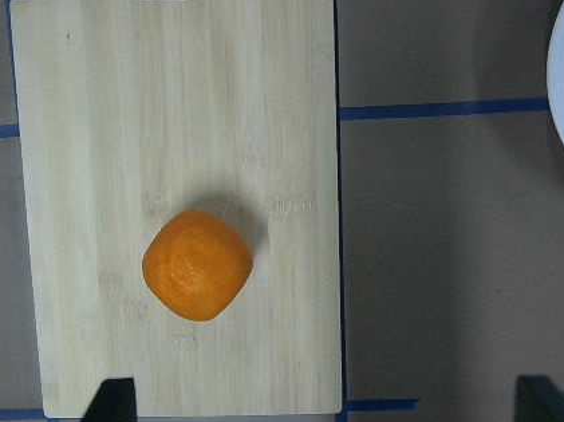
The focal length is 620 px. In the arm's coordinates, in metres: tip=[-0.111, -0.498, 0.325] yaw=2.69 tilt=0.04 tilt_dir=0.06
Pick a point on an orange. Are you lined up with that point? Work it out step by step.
Orange: pixel (197, 265)
Where the gripper would land: (302, 195)
Gap right in the picture ≈ -0.071 m
Gap up in the picture ≈ -0.038 m
Picture right, in the arm's axes = (cos(yaw), sin(yaw)) = (cos(2.69), sin(2.69)) = (-0.900, 0.436)
Picture up, in the arm's axes = (-sin(yaw), cos(yaw)) = (-0.436, -0.900)
Move = gap right × picture right + gap up × picture up = -0.071 × (-0.900, 0.436) + (-0.038) × (-0.436, -0.900) = (0.080, 0.003) m
Goal = tip + move = (-0.111, -0.498) + (0.080, 0.003) = (-0.031, -0.495) m
Distance to move = √(0.080² + 0.003²) = 0.080 m
Lined up (within 0.02 m)? 0.080 ≥ 0.02, so no
